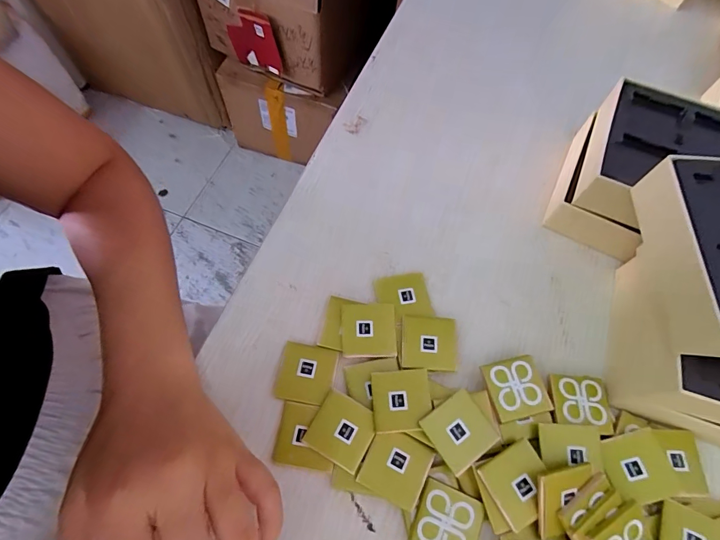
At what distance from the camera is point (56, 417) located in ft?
1.088

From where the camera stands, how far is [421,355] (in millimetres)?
267

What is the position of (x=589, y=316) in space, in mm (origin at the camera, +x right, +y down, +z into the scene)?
(169, 34, 296)

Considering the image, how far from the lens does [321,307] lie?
284mm

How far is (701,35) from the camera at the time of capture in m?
0.462

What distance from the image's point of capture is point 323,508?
0.773 ft

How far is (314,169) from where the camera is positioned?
0.332 meters

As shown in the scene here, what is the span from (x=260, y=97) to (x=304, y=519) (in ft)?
3.242

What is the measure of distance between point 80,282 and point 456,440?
411 millimetres

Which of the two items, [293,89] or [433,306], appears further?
[293,89]

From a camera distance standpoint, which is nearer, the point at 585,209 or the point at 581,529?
the point at 581,529

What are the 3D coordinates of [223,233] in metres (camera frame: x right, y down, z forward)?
(-0.376, -0.101, 1.114)

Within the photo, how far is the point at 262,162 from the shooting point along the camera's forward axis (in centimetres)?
120.1

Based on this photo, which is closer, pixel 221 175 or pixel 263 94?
pixel 263 94

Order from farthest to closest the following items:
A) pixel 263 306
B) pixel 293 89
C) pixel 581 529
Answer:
pixel 293 89, pixel 263 306, pixel 581 529

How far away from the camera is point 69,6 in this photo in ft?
3.196

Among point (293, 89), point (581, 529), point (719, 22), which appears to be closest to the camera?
point (581, 529)

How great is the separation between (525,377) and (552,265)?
0.098 metres

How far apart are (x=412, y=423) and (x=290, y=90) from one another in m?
0.946

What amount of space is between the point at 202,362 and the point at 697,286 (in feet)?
0.928

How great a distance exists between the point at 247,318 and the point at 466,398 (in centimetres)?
15.3

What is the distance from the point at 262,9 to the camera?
2.781ft

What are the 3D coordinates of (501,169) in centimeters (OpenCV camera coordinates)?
(12.2, -8.6, 34.7)
